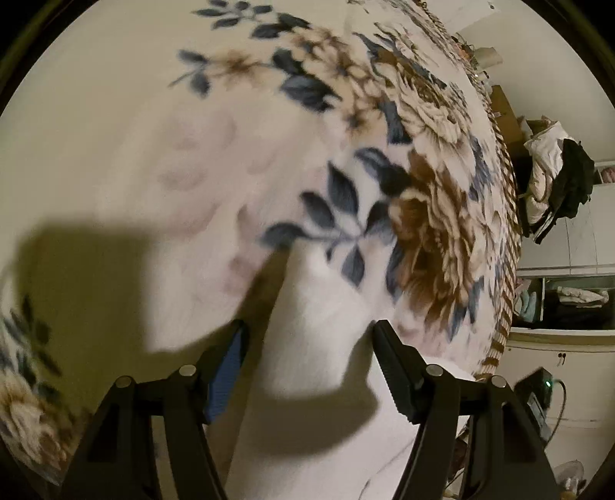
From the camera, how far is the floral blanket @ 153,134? 7.7 cm
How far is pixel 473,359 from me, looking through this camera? 24.4 cm
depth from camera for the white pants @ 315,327 10.4 cm
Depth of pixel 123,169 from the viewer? 7.1 cm
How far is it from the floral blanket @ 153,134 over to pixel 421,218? 17.9 cm
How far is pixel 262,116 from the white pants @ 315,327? 10.7 cm
